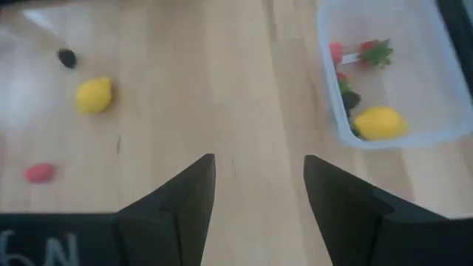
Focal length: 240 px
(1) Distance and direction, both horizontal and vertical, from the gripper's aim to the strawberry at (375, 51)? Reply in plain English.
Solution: 6.7 in to the right and 1.8 in up, then it's aligned.
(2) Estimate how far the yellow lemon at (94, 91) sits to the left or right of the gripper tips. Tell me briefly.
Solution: For the yellow lemon at (94, 91): 8.3 in to the left.
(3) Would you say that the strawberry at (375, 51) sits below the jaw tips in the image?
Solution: No.
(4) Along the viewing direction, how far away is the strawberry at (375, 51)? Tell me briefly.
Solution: About 12.1 in from the camera.
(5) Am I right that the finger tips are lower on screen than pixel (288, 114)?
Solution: Yes.
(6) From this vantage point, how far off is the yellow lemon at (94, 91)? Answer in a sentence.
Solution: It's about 13.2 in away.
